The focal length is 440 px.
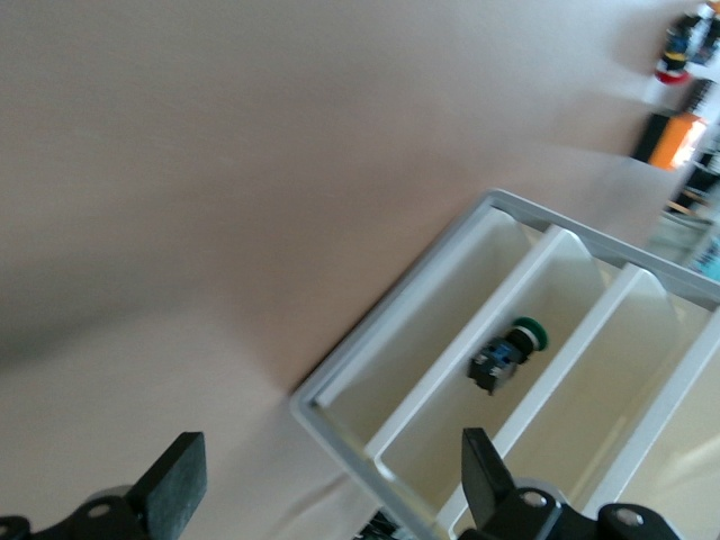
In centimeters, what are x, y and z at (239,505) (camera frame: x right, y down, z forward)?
(-11.9, 22.0, 41.3)

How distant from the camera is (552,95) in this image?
432 mm

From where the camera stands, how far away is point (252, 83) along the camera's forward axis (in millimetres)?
212

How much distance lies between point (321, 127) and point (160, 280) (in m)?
0.124

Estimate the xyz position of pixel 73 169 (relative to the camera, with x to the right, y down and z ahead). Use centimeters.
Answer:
(-11.9, -4.3, 17.7)

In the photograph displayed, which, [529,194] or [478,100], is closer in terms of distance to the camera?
[478,100]

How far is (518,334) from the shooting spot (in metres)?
0.403

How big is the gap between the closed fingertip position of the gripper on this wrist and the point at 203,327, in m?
0.141

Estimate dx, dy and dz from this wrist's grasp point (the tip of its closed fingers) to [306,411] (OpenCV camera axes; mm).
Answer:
(-37, 52, 200)

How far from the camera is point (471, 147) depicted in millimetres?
379

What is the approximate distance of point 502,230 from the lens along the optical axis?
41.9 centimetres

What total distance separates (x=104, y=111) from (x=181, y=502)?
0.491 ft

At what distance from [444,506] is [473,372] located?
0.400ft

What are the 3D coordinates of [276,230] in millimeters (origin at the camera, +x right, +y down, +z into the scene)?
(-54, -28, 271)

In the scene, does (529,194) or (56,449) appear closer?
(56,449)

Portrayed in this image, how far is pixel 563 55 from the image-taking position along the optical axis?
1.331 feet

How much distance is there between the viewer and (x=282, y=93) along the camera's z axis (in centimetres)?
22.6

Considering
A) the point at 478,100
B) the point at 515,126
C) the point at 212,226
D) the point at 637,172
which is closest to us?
the point at 212,226

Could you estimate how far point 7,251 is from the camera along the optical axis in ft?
0.576

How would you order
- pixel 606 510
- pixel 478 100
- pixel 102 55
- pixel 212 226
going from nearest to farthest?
1. pixel 606 510
2. pixel 102 55
3. pixel 212 226
4. pixel 478 100

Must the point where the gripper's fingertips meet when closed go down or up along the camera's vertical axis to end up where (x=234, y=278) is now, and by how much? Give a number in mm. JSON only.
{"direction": "up", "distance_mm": 60}

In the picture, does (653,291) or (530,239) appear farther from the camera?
(530,239)

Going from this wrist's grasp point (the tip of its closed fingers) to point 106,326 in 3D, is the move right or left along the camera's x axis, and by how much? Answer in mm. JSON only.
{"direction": "left", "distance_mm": 122}

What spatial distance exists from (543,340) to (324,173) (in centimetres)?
26.5

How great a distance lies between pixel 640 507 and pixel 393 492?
9.68 inches

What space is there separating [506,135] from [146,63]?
1.072ft

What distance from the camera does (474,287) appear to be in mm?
425
